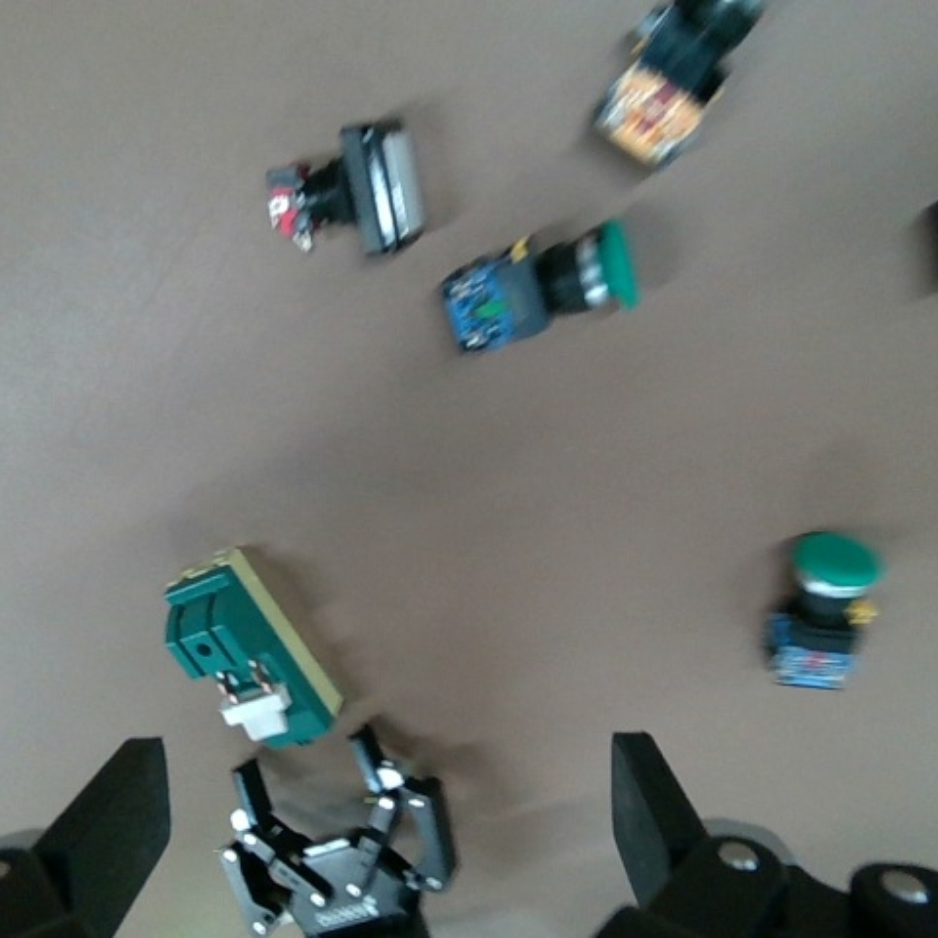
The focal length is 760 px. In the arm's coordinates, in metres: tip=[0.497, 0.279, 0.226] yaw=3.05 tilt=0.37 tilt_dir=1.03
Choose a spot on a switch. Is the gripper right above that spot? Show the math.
Switch: pixel (251, 645)
Going straight down, the gripper lands at: (490, 393)
Error right in the image ≈ -0.123 m
Error up in the image ≈ -0.136 m
Image right, in the arm's axes = (cos(yaw), sin(yaw)) = (cos(3.05), sin(3.05)) = (-0.996, 0.091)
Image up, in the arm's axes = (-sin(yaw), cos(yaw)) = (-0.091, -0.996)
Move = error right * image right + error up * image up = -0.123 * (-0.996, 0.091) + (-0.136) * (-0.091, -0.996) = (0.135, 0.124) m
Target = tip + move = (0.497, 0.279) + (0.135, 0.124) = (0.632, 0.403) m
Length of the move = sqrt(0.135^2 + 0.124^2) = 0.183 m
Lined up (within 0.02 m)? 0.183 >= 0.02, so no
